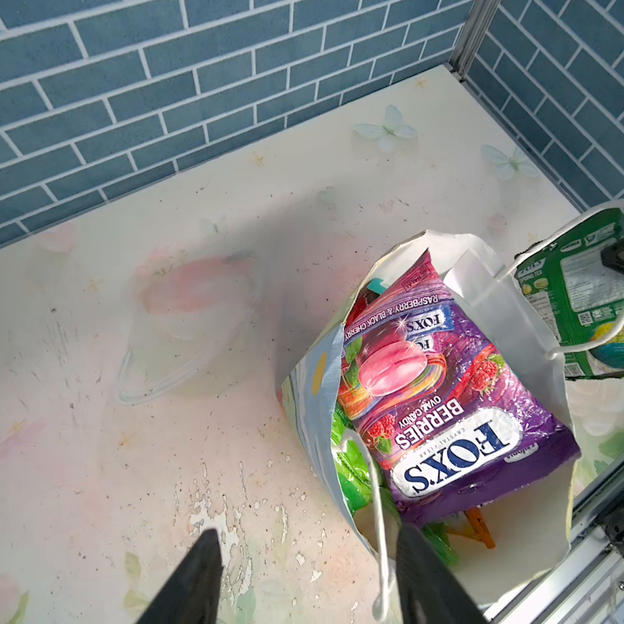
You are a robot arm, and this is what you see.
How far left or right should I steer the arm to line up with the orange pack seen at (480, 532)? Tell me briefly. 5.3 inches right or so.
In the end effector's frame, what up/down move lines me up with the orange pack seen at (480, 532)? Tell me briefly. Go 6.1 inches down.
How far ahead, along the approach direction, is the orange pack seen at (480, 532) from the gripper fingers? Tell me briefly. 4.5 inches.
